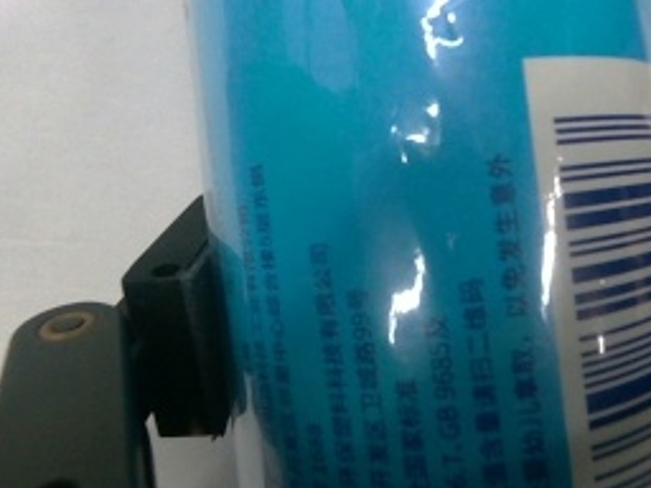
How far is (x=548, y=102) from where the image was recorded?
0.202ft

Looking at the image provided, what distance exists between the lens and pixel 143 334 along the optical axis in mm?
81

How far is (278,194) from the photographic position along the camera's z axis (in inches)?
2.72

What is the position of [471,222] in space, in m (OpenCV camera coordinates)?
(0.017, -0.002, 0.062)

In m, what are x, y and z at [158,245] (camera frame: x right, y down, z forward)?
(-0.024, 0.000, 0.085)

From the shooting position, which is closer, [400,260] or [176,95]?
[400,260]

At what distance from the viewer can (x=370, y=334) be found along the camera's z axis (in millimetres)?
64

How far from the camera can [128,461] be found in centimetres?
5.8

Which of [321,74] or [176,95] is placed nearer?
[321,74]

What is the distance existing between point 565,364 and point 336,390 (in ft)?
0.089

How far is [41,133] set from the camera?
0.111 m

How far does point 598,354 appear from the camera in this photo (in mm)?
63

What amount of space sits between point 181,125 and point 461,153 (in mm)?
64

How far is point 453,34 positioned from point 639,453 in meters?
0.056

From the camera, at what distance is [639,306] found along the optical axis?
6.5cm

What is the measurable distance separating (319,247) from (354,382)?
16mm

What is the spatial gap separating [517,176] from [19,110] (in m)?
0.094

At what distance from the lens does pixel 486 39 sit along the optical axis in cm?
6.1

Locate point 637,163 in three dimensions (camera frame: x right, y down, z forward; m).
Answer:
(0.040, -0.010, 0.065)

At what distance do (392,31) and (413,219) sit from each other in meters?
0.022
